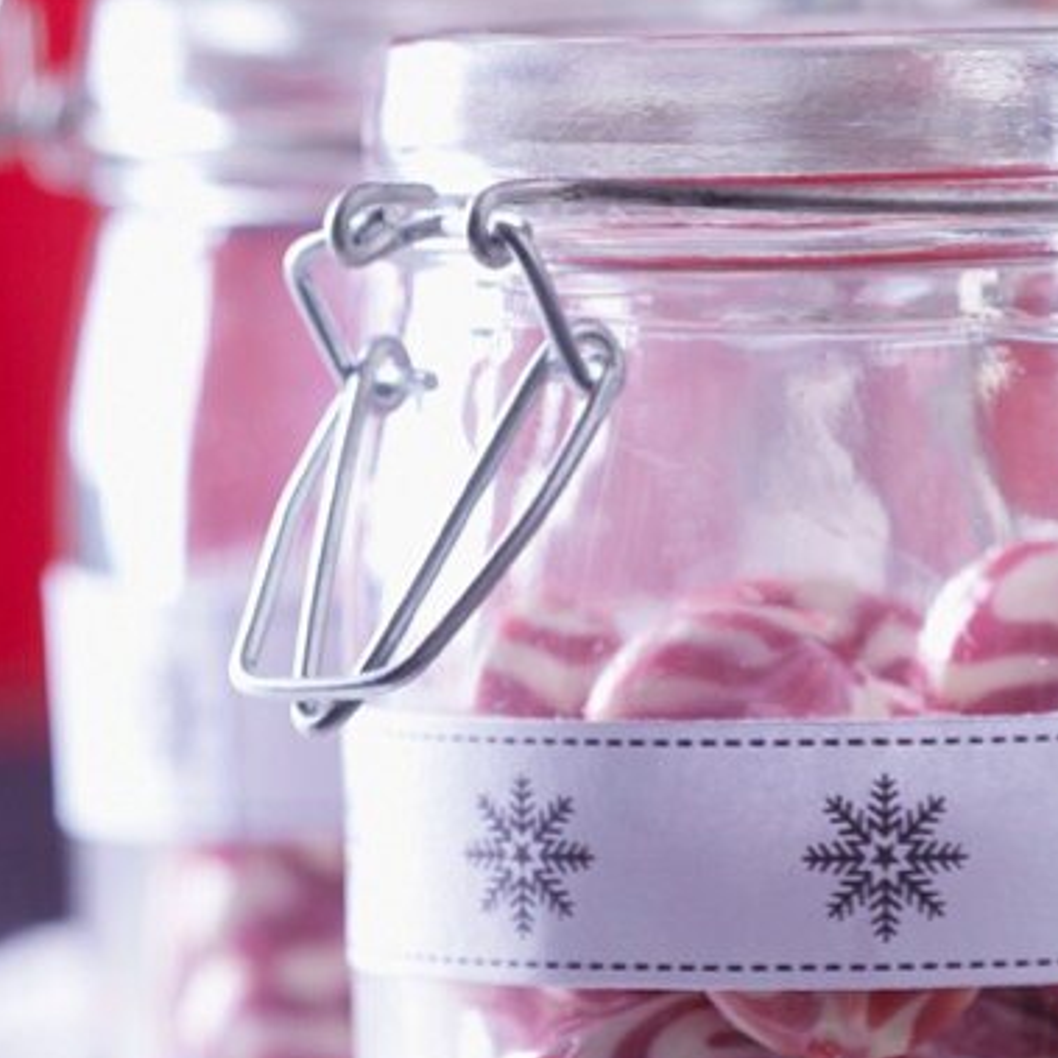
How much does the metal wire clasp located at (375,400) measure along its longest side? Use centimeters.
Approximately 4.4 cm.
